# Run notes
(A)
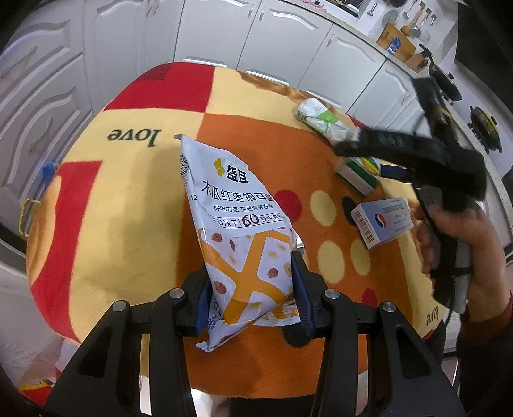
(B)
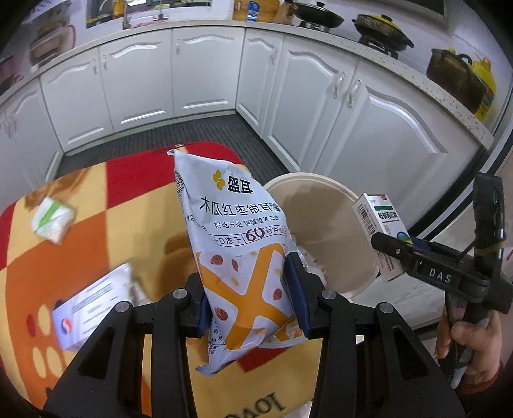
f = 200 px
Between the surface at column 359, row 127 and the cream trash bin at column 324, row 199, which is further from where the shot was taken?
surface at column 359, row 127

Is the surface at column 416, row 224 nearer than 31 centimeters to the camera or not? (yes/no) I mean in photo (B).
no

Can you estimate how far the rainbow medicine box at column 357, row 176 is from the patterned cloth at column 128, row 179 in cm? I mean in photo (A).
22.8

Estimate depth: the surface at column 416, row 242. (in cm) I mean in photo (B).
17.4

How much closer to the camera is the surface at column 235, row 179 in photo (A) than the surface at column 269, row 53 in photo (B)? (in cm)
66.3

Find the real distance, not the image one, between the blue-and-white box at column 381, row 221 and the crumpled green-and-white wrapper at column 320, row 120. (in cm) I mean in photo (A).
14.4

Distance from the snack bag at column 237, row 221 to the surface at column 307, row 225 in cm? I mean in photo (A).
8.2

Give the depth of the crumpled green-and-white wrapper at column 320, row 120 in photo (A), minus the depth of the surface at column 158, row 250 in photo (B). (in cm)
3.4

